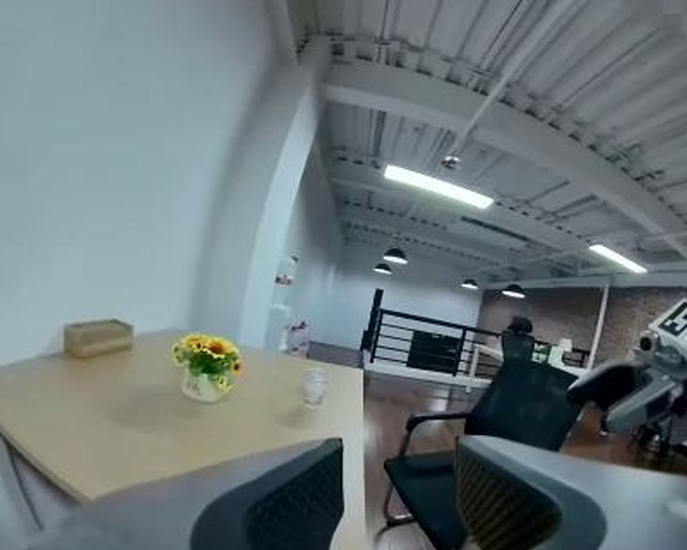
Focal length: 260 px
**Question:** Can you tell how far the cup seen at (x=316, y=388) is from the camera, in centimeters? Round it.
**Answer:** 69 cm.

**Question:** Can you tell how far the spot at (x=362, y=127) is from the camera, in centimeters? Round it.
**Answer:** 278 cm.

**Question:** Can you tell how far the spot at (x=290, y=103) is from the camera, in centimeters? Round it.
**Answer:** 158 cm.

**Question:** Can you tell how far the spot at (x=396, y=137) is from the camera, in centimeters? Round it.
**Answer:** 278 cm.

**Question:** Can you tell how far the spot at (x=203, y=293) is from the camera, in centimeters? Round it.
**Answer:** 148 cm.

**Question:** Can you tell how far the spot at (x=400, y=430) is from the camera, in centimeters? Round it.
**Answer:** 195 cm.

